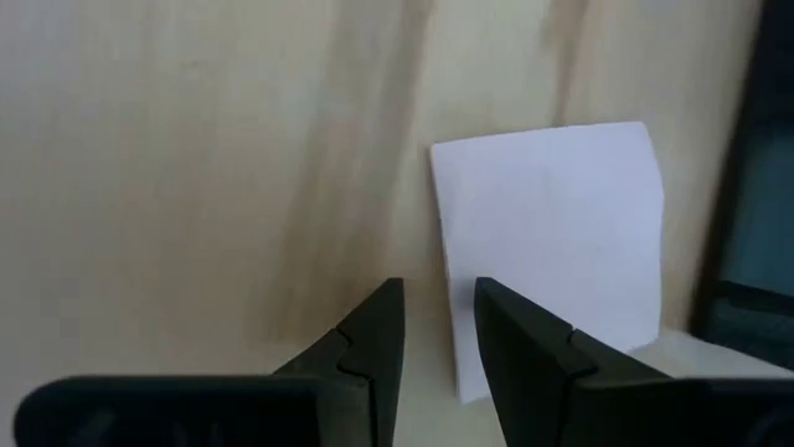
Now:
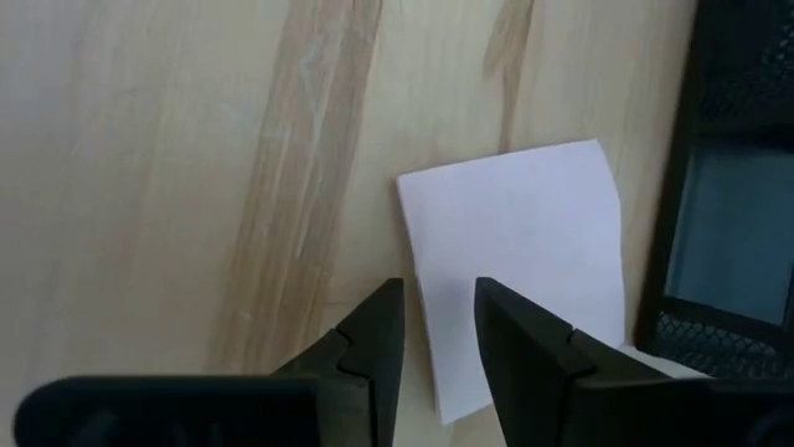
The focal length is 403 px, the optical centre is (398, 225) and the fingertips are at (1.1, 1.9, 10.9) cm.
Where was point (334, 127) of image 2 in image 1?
[388, 101]
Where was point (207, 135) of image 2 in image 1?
[266, 110]
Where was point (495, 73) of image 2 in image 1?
[551, 48]
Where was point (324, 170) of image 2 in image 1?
[378, 145]
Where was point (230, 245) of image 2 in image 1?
[282, 223]
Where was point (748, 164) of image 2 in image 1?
out of view
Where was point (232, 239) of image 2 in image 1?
[285, 216]
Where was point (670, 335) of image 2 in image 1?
[726, 322]
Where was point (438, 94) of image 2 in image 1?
[492, 69]
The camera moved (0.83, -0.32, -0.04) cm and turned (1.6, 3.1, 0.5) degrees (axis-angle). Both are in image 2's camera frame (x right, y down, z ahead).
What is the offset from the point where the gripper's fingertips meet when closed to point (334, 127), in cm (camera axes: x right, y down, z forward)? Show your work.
Same point in image 1: (388, 101)
Lens distortion: small
Corrected for the turn = (388, 101) rotated by (-1.6, -3.1, -0.5) degrees = (365, 113)
Parallax in x = 365 - 334 = 31 px
Pixels from centre = 365 - 398 = -33 px
Depth = (focal length × move right - pixels from centre × move ahead) / parallax = (403 × 0.83 - (-33) × (-0.04)) / 31 = (334.49 - 1.32) / 31 = 333.17 / 31 = 10.7 cm
Right of the camera = (x - centre x) × depth / focal length = (334 - 398) × 10.7 / 403 = -1.7 cm
Down from the camera = (y - centre y) × depth / focal length = (127 - 225) × 10.7 / 403 = -2.6 cm
Offset = (right, down, depth) - fingertips = (-1.7, -2.6, 10.7) - (1.1, 1.9, 10.9) = (-2.8, -4.5, -0.2) cm
Is that point where the fingertips would close? no
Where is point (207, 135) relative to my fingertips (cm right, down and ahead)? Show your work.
Same point in image 1: (266, 110)
Lens distortion: small
Corrected for the turn = (266, 110) rotated by (-1.6, -3.1, -0.5) degrees = (242, 121)
Parallax in x = 242 - 207 = 35 px
Pixels from centre = 242 - 398 = -156 px
Depth = (focal length × move right - pixels from centre × move ahead) / parallax = (403 × 0.83 - (-156) × (-0.04)) / 35 = (334.49 - 6.24) / 35 = 328.25 / 35 = 9.4 cm
Right of the camera = (x - centre x) × depth / focal length = (207 - 398) × 9.4 / 403 = -4.5 cm
Down from the camera = (y - centre y) × depth / focal length = (135 - 225) × 9.4 / 403 = -2.1 cm
Offset = (right, down, depth) - fingertips = (-4.5, -2.1, 9.4) - (1.1, 1.9, 10.9) = (-5.6, -4.0, -1.5) cm
Is that point where the fingertips would close? no
